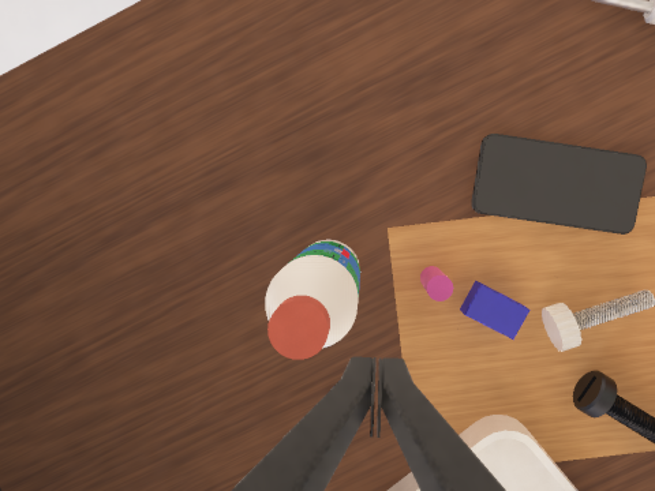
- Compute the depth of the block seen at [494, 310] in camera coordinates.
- Roughly 38.2 centimeters.
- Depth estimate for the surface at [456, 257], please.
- Depth: 40.1 centimeters.
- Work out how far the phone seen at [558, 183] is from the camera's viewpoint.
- 37.9 centimeters, roughly.
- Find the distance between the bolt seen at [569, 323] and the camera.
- Estimated at 36.3 centimeters.
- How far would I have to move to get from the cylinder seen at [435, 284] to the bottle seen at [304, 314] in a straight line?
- Close to 15.7 centimeters.
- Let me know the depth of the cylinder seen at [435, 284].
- Maybe 35.7 centimeters.
